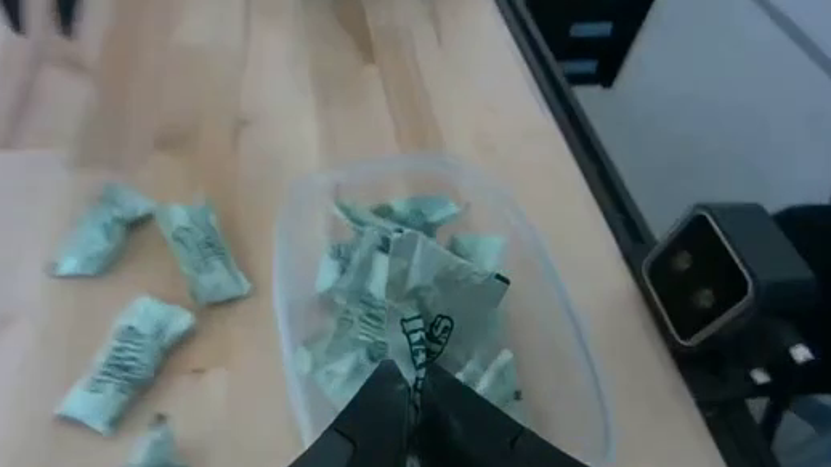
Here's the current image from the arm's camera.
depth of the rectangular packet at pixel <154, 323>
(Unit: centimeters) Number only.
21.5
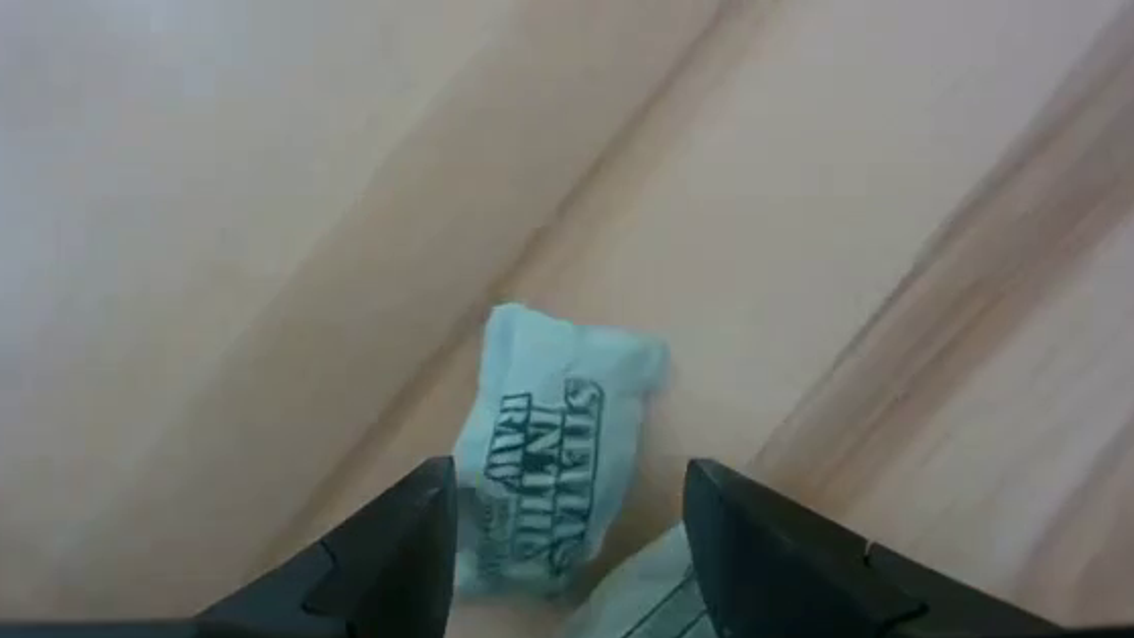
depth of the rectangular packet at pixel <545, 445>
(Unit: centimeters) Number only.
11.0
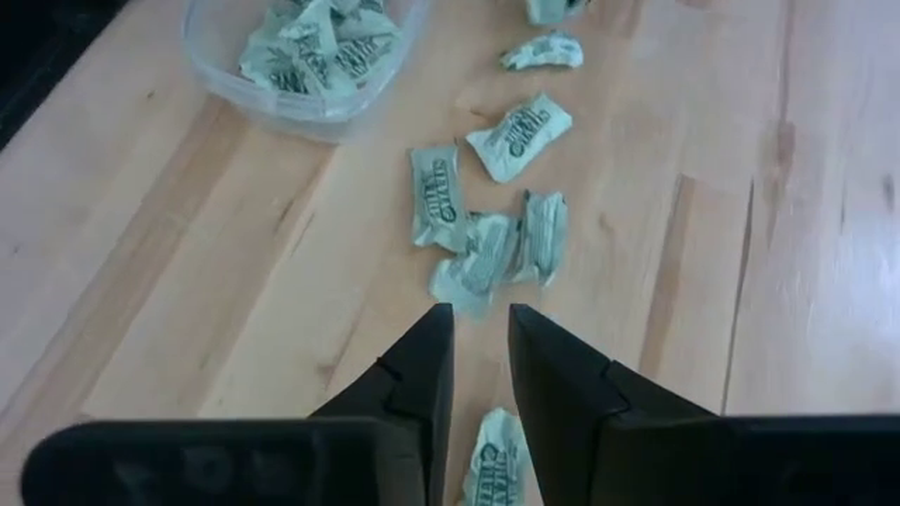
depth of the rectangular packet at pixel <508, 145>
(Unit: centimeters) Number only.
24.0
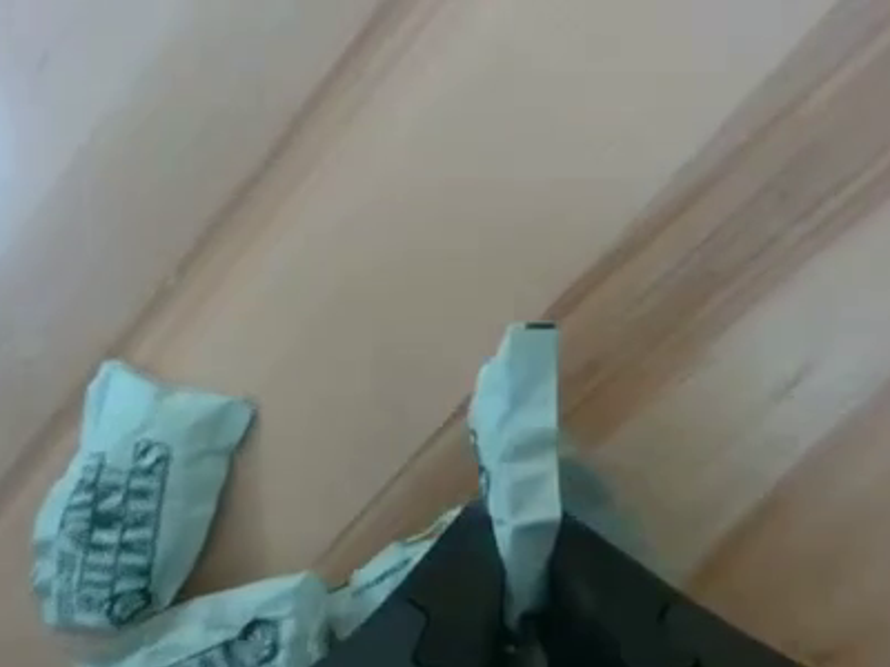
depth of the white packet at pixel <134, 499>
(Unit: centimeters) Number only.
12.4
